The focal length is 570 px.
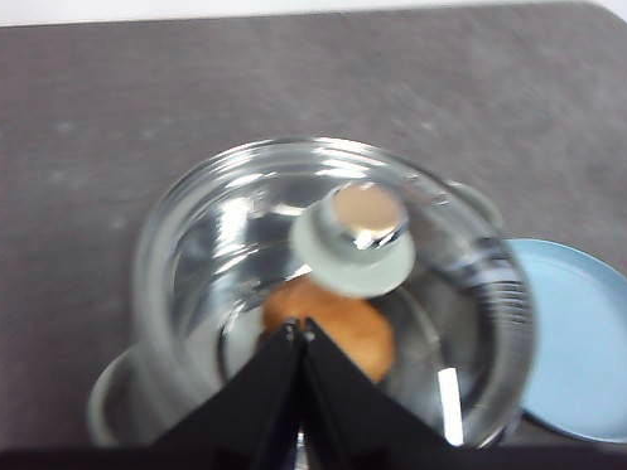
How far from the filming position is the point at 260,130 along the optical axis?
64.2 cm

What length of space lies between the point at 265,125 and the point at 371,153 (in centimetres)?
25.3

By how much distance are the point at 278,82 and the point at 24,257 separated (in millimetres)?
373

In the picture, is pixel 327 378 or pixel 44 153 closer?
pixel 327 378

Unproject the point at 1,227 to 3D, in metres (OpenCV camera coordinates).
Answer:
(-0.266, -0.007, 0.486)

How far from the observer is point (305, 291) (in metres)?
0.381

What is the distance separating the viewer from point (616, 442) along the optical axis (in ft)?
1.469

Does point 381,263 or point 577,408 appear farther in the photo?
point 577,408

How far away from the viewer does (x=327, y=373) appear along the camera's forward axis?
102 millimetres

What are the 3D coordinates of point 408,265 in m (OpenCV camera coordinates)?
(0.051, 0.016, 0.311)

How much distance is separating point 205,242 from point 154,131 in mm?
264

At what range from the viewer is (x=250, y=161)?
39.6 cm

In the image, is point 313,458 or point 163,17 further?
point 163,17

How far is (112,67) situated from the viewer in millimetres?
666

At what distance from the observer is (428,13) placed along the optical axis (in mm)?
927

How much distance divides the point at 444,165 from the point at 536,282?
0.578 ft

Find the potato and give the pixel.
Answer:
[331, 326]

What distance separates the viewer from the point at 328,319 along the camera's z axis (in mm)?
368
